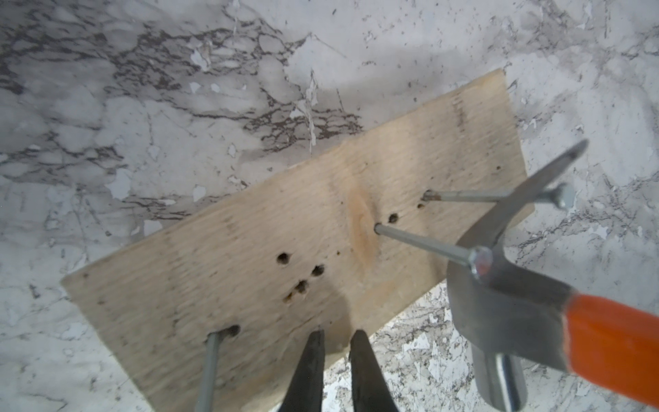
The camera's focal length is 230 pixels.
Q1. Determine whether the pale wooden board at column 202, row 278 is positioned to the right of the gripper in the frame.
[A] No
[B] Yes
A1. A

